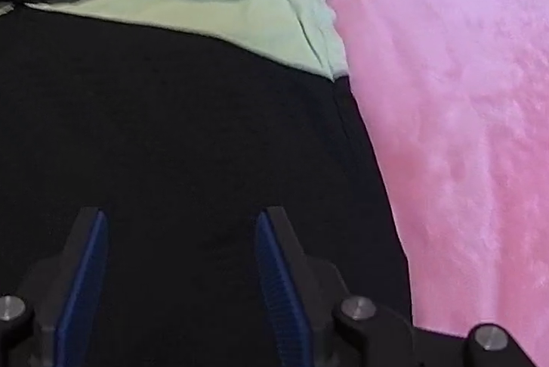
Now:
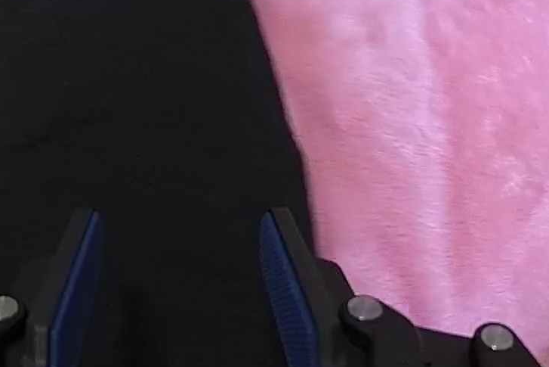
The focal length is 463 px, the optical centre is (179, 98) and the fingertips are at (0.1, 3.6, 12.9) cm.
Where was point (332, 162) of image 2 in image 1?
[424, 264]
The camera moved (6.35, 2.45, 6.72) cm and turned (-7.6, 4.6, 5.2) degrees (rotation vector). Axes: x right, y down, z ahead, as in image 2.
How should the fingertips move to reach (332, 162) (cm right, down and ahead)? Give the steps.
Match in image 1: (424, 264)
Lens distortion: too large to triangulate
Depth ≈ 16.0 cm
Right of the camera ≈ 5.5 cm
Down from the camera ≈ 2.3 cm
From the fingertips = (right, down, depth) - fingertips = (5.5, 2.3, 16.0) - (0.1, 3.6, 12.9) = (5.4, -1.3, 3.1) cm
Is that point where the fingertips would close? no
